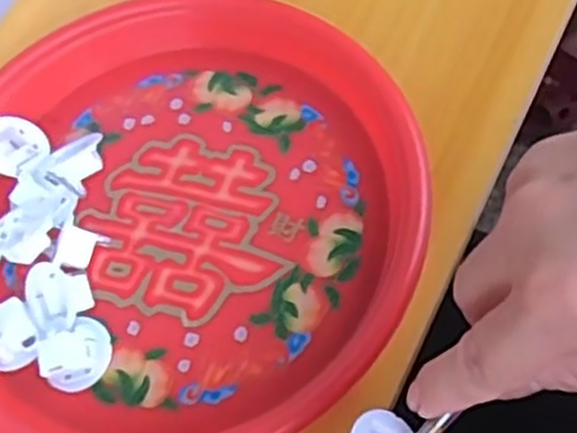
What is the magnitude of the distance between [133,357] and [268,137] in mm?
125

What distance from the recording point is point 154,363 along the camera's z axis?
0.366 metres

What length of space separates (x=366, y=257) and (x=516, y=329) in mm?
161

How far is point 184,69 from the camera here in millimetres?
432

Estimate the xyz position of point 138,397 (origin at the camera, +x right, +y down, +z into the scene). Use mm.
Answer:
(-65, 80, 361)

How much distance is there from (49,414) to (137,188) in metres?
0.115

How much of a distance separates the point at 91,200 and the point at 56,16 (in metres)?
0.127

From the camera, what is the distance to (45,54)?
41.9 centimetres

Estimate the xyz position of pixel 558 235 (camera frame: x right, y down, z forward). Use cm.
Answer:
(7.0, 0.5, 20.2)

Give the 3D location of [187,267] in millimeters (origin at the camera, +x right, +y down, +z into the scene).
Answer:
(-47, 24, 384)

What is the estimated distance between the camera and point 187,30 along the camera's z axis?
0.423m

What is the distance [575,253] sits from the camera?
197mm

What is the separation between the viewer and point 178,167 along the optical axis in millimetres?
407

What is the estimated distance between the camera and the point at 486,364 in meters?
0.224

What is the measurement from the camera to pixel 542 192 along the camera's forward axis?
0.215 metres

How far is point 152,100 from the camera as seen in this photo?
428mm

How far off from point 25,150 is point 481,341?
0.917 ft
